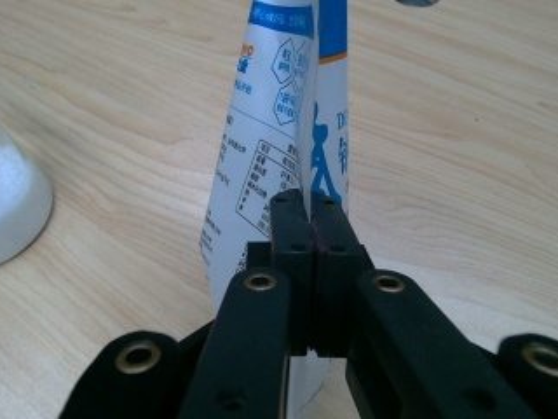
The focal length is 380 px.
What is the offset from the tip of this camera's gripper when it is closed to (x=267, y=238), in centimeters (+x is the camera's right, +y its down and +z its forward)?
(-1.0, 0.4, 2.7)

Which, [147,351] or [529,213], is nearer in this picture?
[147,351]

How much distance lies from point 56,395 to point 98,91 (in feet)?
0.69

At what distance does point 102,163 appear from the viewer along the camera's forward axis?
252mm

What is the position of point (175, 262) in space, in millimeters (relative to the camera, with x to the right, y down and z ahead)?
(-60, 31, 218)

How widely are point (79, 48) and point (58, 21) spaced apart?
0.149 ft

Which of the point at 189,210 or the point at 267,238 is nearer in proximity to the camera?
the point at 267,238

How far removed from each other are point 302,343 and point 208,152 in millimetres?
194

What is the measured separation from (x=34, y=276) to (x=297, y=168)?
0.18 metres

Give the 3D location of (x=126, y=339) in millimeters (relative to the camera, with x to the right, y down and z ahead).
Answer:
(-25, 21, 60)

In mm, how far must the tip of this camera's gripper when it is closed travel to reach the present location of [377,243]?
124

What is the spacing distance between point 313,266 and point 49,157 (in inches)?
9.53

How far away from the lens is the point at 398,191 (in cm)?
24.2

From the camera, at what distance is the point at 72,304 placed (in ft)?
0.67

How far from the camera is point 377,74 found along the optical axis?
29.5cm

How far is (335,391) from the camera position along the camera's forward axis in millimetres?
185

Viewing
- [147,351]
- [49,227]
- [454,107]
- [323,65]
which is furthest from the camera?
[454,107]

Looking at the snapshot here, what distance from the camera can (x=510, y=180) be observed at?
9.69 inches

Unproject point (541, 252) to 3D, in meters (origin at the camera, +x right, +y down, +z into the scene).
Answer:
(0.152, 0.025, 0.222)

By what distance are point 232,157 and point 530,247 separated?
188mm

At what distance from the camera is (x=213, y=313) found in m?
0.20

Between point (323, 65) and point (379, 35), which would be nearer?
point (323, 65)

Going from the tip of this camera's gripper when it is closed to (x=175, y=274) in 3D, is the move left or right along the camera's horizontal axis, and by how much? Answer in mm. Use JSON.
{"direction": "left", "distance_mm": 65}

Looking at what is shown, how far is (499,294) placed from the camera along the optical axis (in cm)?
20.9

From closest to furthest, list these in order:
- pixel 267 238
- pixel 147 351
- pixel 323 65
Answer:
pixel 147 351 < pixel 323 65 < pixel 267 238

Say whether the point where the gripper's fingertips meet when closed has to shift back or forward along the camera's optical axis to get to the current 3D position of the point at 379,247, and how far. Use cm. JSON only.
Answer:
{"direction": "forward", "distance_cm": 11.1}

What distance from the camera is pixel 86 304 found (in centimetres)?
20.5
